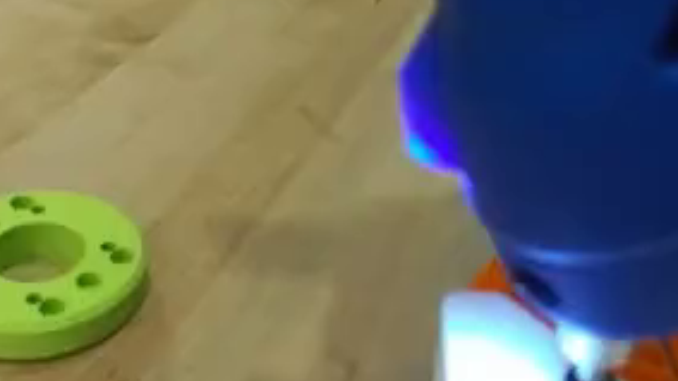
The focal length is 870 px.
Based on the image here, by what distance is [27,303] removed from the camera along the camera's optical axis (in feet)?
1.137

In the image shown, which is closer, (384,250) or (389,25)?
(384,250)

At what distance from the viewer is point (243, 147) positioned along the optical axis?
0.480 meters

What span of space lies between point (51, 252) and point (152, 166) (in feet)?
0.284

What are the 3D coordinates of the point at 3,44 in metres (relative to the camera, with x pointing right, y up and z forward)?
(-0.199, 0.087, 0.538)

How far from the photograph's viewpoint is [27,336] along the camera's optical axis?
1.100 feet

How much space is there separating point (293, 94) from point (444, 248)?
155mm

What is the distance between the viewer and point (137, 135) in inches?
18.80

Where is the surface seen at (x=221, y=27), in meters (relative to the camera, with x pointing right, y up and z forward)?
(-0.077, 0.108, 0.586)

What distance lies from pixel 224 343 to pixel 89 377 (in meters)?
0.053

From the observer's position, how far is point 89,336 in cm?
34.9

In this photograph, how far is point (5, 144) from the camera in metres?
0.459

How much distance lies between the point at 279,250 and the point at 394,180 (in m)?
0.087

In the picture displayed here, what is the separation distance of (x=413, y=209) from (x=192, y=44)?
0.664ft

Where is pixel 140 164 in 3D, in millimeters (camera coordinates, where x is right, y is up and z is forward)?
(-101, 14, 458)

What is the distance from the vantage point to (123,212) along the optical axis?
0.425m

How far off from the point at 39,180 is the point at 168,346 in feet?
0.423

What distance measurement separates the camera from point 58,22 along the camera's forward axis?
567 millimetres

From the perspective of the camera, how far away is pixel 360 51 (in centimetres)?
58.1
